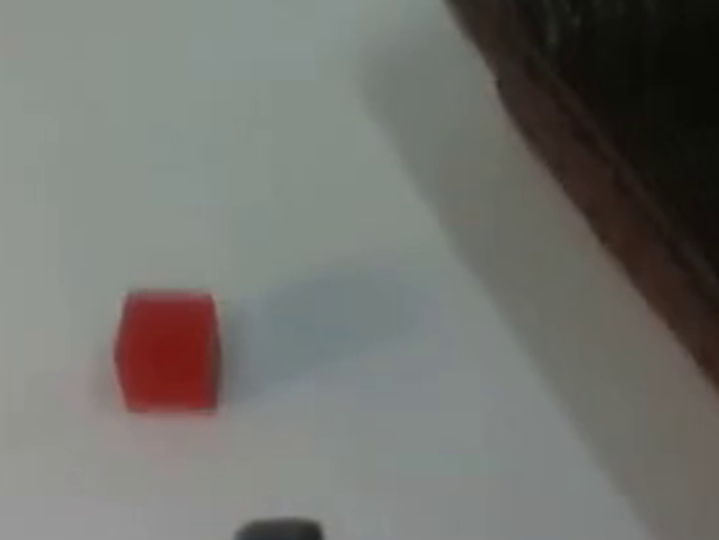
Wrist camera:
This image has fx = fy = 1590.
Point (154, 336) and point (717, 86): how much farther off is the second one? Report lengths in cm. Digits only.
10.0
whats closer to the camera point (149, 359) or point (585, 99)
point (149, 359)
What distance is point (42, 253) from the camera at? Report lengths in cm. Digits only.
56.7
